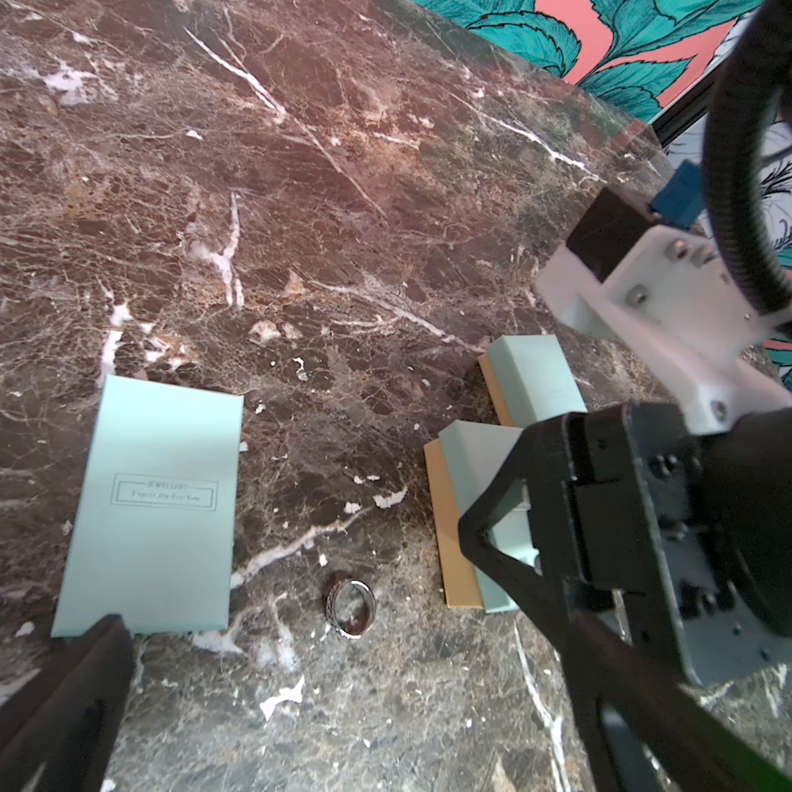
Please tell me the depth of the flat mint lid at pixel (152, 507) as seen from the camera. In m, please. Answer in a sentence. The depth of the flat mint lid at pixel (152, 507) is 0.153 meters.
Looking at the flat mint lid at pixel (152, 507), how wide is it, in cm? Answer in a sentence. Side to side, the width of the flat mint lid at pixel (152, 507) is about 5.1 centimeters.
